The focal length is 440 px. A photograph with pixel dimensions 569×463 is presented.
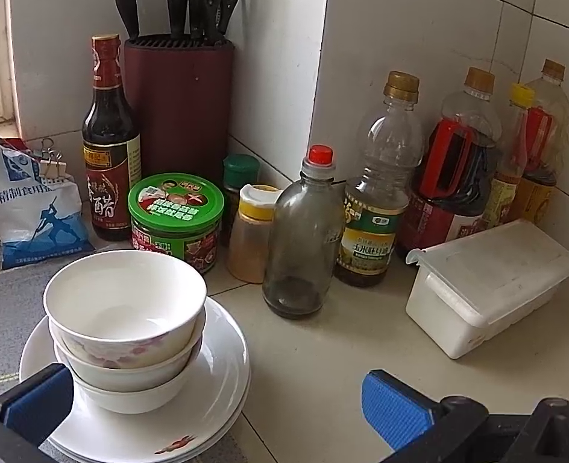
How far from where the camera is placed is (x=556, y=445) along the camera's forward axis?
0.072 meters

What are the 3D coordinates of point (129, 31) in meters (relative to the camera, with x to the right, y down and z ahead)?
(-0.172, -0.237, 0.464)

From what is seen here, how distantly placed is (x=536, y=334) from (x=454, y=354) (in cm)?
15.7

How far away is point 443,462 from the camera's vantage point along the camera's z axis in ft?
0.228

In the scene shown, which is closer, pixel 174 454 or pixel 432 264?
pixel 174 454

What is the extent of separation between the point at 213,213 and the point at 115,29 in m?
0.277

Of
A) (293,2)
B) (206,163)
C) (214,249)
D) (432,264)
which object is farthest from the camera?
(206,163)

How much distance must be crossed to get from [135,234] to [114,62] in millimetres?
188

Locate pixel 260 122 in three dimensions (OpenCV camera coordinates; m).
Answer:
(-0.026, -0.125, 0.509)

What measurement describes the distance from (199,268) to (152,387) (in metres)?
0.217

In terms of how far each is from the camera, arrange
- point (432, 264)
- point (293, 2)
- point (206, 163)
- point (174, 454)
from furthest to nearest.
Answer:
point (206, 163) > point (432, 264) > point (293, 2) > point (174, 454)

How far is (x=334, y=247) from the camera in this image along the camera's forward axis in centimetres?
41.4

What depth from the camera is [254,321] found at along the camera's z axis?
0.444 m

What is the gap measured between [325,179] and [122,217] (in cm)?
25.7

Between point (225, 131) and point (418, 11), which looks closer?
point (418, 11)

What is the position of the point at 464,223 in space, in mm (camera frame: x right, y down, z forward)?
(218, -12, 512)

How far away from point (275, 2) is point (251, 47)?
71mm

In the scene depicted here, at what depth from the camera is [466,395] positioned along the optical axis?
0.398 m

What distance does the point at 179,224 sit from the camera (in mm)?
438

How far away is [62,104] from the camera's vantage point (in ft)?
1.674

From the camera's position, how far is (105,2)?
0.474m

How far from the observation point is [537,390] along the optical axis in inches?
16.20
